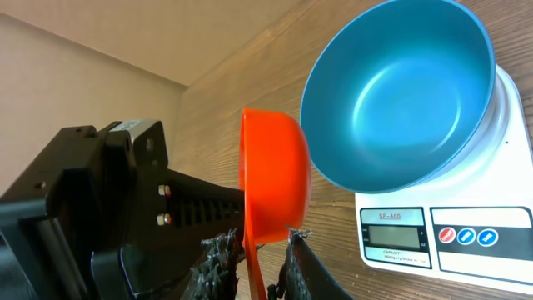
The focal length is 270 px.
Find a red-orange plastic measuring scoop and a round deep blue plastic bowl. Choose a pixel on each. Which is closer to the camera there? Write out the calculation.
Red-orange plastic measuring scoop: pixel (275, 180), depth ~ 10.6 cm
Round deep blue plastic bowl: pixel (400, 92), depth ~ 27.3 cm
Comparison: 10.6 < 27.3
Answer: red-orange plastic measuring scoop
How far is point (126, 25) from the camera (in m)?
0.608
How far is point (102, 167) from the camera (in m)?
0.106
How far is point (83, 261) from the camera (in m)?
0.089
